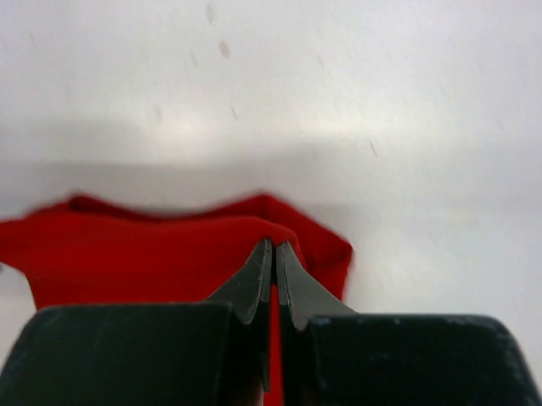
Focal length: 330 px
> Say how much deeper the surface at (141, 255) sits than the surface at (256, 262). (in centimetres) Roughly is fine.
14 cm
> Say how much deeper the surface at (52, 197) sits than the surface at (285, 300). (in centimetres) Roughly is fine.
20 cm
> Work out how far the surface at (58, 197) is from the camera's viewpoint. (in centimetres) Roughly is fine.
28 cm
> How far apart are the surface at (141, 255) and the surface at (389, 302) in real space, point to point in centimetres? Roughly is fine.
20 cm
> What is the true 3D distance from the surface at (285, 300) to the surface at (256, 262) in centimetres? Roughly is fine.
3 cm
> How far back from the lens is the surface at (389, 302) in centimetres? Roughly is fine.
27 cm
